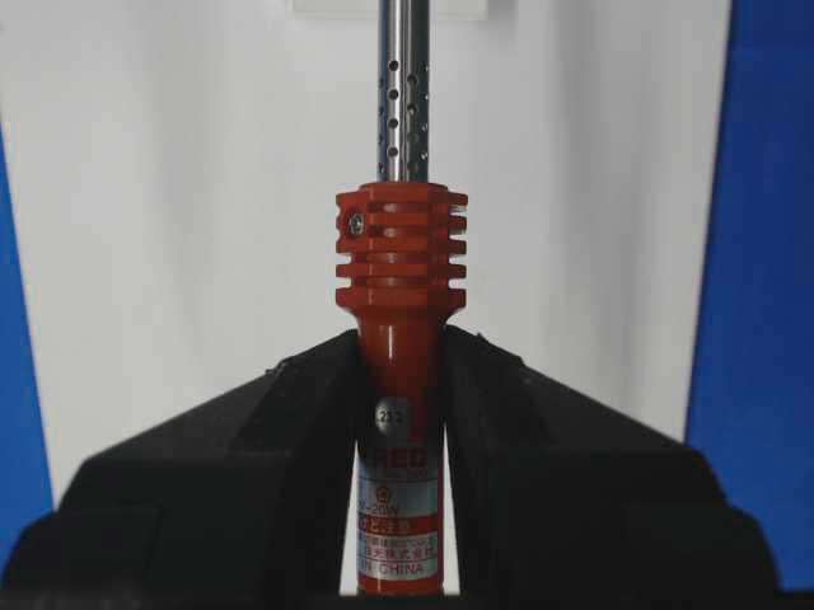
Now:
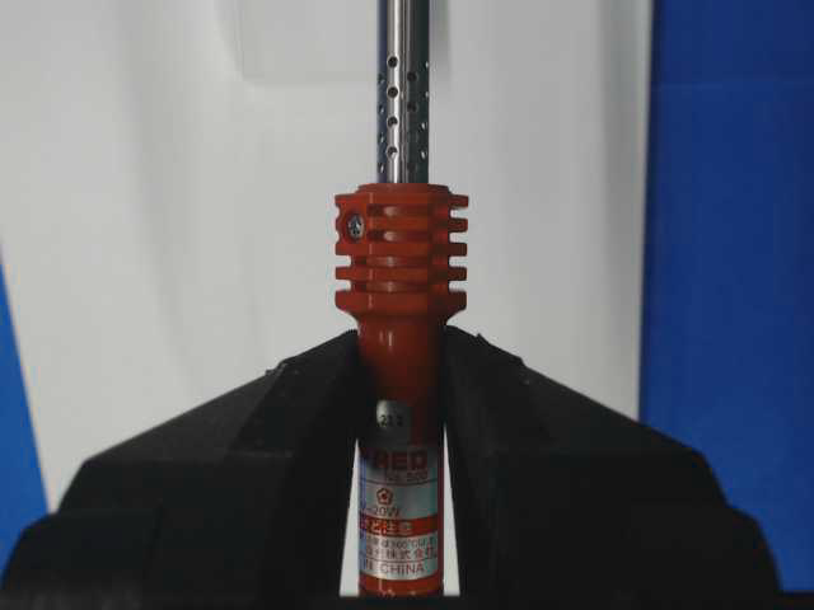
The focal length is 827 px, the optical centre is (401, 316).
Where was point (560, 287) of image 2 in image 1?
[610, 274]
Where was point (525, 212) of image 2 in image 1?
[578, 188]
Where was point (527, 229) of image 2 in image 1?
[578, 207]
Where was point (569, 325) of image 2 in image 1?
[617, 316]
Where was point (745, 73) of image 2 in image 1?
out of view
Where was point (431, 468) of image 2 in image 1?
on the gripper
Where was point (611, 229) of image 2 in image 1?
[671, 210]
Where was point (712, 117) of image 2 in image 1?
[793, 87]
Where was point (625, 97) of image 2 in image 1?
[698, 60]
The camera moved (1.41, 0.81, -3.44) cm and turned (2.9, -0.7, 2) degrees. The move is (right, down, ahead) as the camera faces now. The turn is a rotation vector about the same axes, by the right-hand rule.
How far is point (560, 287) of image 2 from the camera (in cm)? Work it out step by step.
Same point in image 1: (610, 274)
Lens distortion: small
Corrected for the turn = (610, 274) rotated by (-2.9, 0.7, -2) degrees = (620, 308)
Disparity in x = 620 - 560 = 60 px
Pixels from centre = 620 - 401 = 219 px
Depth = (focal length × move right - pixels from centre × move ahead) / disparity = (827 × 1.41 - 219 × (-3.44)) / 60 = (1166.07 - (-753.36)) / 60 = 1919.43 / 60 = 32.0 cm
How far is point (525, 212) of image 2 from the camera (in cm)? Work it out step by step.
Same point in image 1: (578, 188)
Lens distortion: small
Corrected for the turn = (578, 188) rotated by (-2.9, 0.7, -2) degrees = (584, 224)
Disparity in x = 584 - 525 = 59 px
Pixels from centre = 584 - 401 = 183 px
Depth = (focal length × move right - pixels from centre × move ahead) / disparity = (827 × 1.41 - 183 × (-3.44)) / 59 = (1166.07 - (-629.52)) / 59 = 1795.59 / 59 = 30.4 cm
